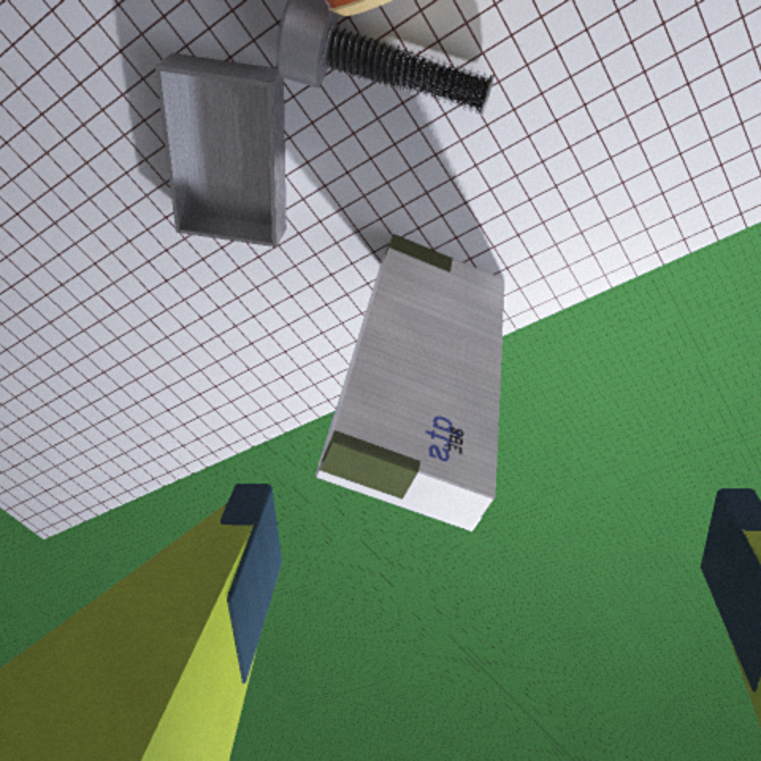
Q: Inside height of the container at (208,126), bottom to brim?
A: 2.0 centimetres.
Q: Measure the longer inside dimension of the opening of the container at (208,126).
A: 8.5 centimetres.
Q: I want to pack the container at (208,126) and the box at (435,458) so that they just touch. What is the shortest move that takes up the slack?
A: 5.7 centimetres.
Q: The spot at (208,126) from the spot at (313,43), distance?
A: 9.4 centimetres.
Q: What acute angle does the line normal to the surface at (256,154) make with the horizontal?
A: 90 degrees.
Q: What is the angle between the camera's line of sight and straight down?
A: 40 degrees.
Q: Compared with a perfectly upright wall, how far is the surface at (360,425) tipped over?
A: 0 degrees.
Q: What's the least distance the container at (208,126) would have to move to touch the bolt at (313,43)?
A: 0.7 centimetres.
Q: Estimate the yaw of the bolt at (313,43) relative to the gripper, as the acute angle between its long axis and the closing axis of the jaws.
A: 15 degrees.
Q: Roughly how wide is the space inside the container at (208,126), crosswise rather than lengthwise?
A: 5.2 centimetres.
